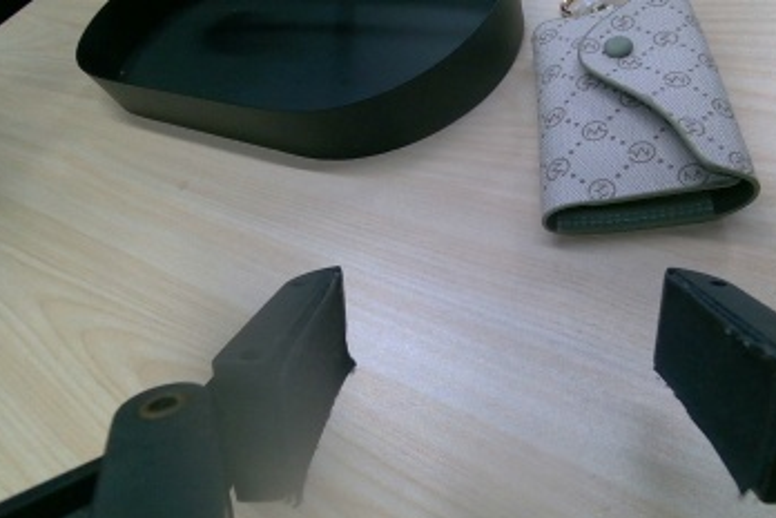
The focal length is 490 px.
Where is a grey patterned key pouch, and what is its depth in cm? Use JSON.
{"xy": [645, 152], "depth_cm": 15.4}
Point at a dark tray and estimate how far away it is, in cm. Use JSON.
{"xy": [322, 79], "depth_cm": 25.9}
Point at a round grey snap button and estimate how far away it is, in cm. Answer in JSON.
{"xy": [618, 48], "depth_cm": 17.2}
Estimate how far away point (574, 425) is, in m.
0.14
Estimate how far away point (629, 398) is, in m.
0.14
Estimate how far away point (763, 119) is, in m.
0.17
